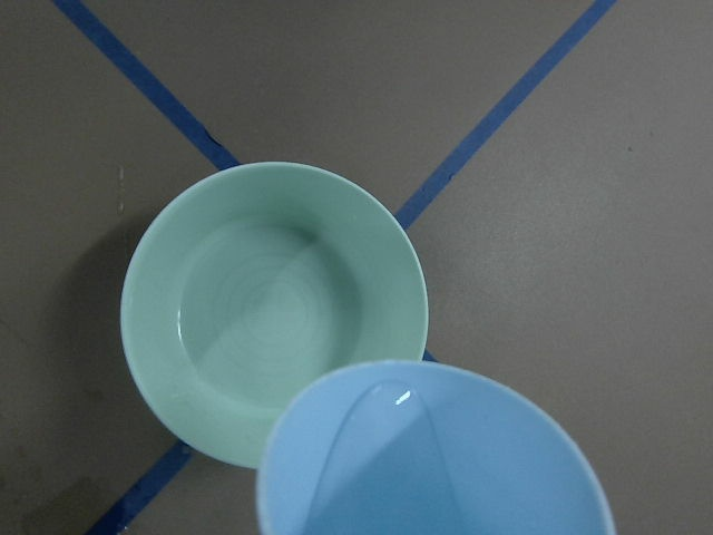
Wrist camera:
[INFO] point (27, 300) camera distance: 22 centimetres.
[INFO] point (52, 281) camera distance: 22 centimetres.
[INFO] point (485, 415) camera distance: 17 centimetres.
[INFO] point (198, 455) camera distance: 23 centimetres.
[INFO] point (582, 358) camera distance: 28 centimetres.
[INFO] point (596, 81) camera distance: 31 centimetres.
